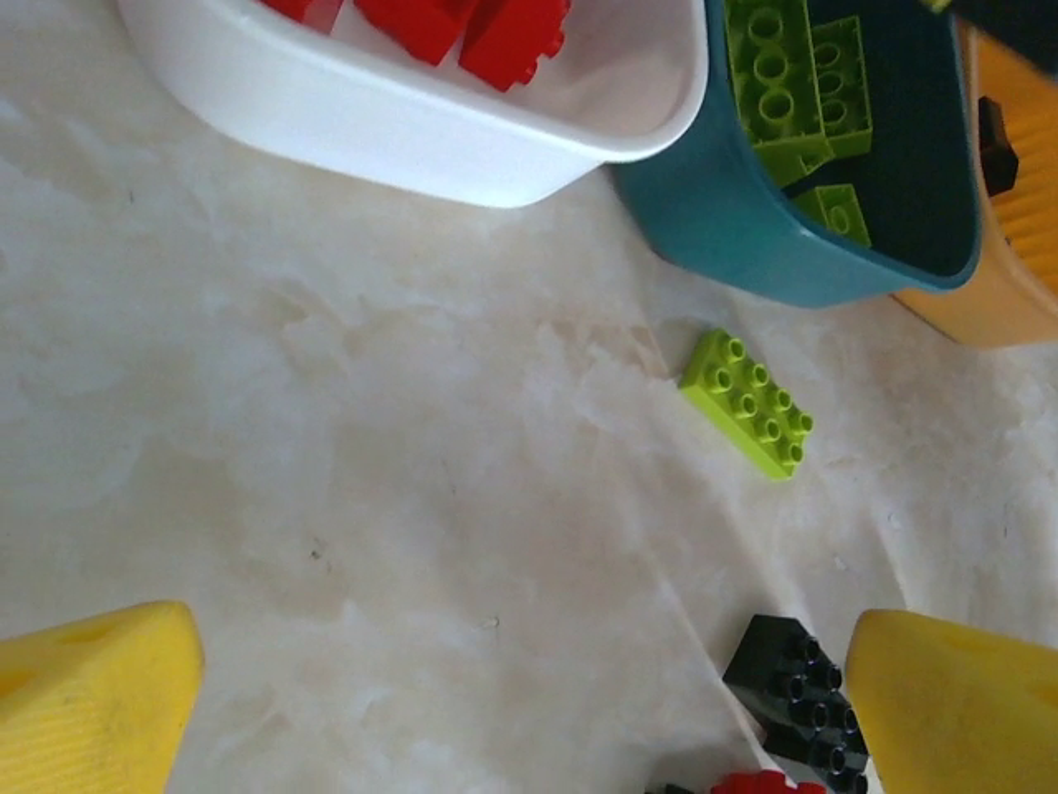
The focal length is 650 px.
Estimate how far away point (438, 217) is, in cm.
21.3
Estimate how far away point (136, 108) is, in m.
0.170
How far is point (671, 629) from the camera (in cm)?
23.3
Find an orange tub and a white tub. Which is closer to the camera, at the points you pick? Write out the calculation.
Orange tub: at (1009, 305), depth ≈ 31.8 cm
White tub: at (343, 103), depth ≈ 14.9 cm
Compare the depths: 14.9 < 31.8
Closer: white tub
